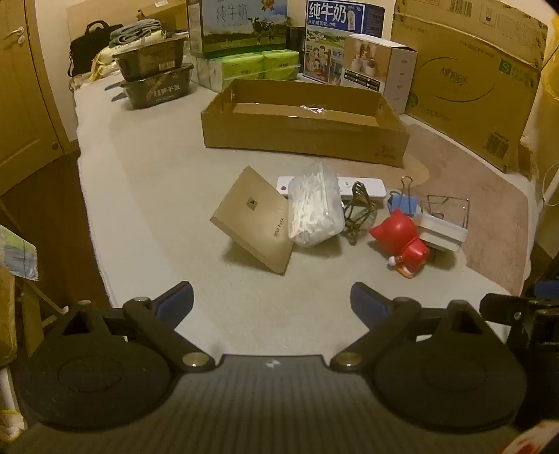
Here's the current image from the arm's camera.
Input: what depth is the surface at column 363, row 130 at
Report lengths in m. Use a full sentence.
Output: The surface at column 363, row 130 appears at a camera distance of 0.366 metres.
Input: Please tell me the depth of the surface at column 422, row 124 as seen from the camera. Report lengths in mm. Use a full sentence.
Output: Measured from the camera, the surface at column 422, row 124 is 555 millimetres away.
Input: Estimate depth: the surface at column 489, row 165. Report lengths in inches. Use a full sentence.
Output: From the lens, the surface at column 489, row 165 is about 17.6 inches away.
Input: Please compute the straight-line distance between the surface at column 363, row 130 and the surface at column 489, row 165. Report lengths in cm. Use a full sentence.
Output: The distance separating the surface at column 363, row 130 and the surface at column 489, row 165 is roughly 38.5 centimetres.
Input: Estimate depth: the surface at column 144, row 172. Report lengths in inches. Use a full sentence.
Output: The surface at column 144, row 172 lies at roughly 15.0 inches from the camera.
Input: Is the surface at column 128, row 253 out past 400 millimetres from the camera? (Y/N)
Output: N.
